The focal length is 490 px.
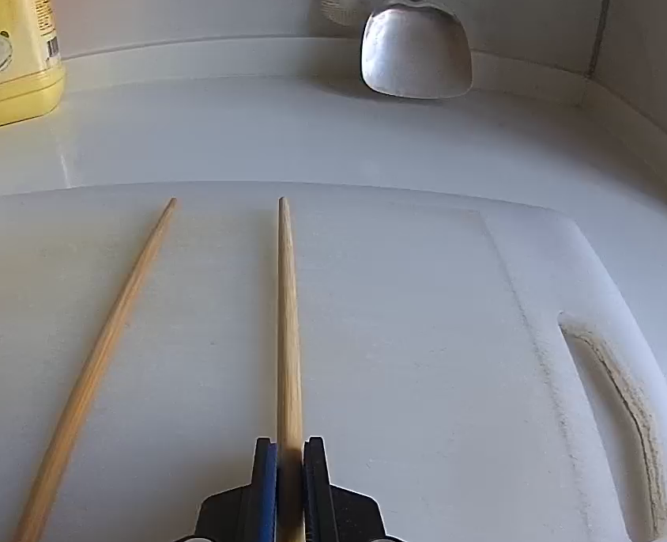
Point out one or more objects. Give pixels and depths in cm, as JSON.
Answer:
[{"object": "cutting board", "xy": [442, 359], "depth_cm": 16.1}]

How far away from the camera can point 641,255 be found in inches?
9.88

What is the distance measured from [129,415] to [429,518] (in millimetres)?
93

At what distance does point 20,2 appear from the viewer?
0.309m

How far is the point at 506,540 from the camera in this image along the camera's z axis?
11.2 centimetres

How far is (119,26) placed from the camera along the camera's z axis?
1.353 ft

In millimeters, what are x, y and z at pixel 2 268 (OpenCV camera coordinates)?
(-151, -6, 187)

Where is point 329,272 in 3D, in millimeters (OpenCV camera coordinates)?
(-2, 1, 193)

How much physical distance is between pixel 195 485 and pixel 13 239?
0.553 feet

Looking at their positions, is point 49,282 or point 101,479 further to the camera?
point 49,282

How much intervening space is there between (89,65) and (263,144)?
0.265m

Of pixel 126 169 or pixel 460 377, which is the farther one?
pixel 126 169

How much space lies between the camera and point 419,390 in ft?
0.494

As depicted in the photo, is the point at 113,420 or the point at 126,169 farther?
the point at 126,169

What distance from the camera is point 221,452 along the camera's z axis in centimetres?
12.7

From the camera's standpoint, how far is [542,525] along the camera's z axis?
0.115 m

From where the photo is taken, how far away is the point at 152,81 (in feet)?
1.445

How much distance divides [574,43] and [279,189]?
1.370ft
